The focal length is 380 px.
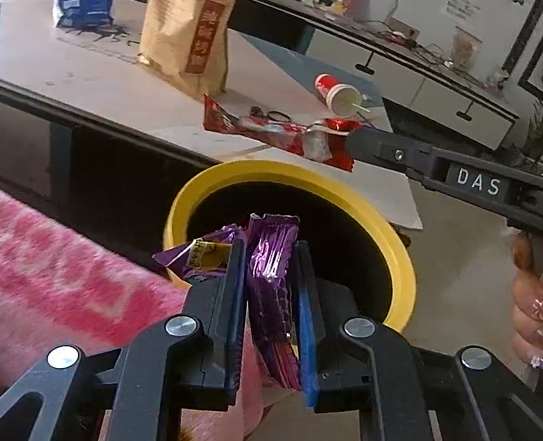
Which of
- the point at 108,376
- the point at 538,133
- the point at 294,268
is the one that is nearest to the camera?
the point at 108,376

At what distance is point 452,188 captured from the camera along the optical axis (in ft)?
0.480

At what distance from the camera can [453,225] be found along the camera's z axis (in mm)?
1615

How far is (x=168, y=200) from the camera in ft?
2.112

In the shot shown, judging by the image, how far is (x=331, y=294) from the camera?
9.5cm

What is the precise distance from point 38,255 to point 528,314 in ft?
0.929

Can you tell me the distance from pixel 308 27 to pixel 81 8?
120.6cm

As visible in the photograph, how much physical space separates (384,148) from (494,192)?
0.062 metres

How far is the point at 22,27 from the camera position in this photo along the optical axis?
2.252 ft

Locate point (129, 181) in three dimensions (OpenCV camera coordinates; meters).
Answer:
(-0.245, -0.062, 0.631)

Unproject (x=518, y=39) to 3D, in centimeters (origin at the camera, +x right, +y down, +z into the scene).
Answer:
(155.8, -105.6, 182.0)

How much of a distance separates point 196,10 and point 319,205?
0.404m

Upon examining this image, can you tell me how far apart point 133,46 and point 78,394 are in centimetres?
88.3

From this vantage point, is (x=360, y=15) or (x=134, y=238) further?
(x=360, y=15)

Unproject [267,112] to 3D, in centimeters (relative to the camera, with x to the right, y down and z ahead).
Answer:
(-0.8, -21.7, 75.0)

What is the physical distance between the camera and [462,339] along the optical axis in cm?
113.8

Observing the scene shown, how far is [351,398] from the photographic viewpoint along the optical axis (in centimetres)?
6.9

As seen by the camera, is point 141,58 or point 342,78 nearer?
point 141,58

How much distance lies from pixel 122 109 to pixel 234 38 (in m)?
0.563

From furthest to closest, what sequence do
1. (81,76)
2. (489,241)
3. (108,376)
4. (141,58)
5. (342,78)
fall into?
1. (489,241)
2. (342,78)
3. (141,58)
4. (81,76)
5. (108,376)

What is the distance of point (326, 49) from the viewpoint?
5.698ft

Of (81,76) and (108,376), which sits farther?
(81,76)

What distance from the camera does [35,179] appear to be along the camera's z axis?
2.239ft
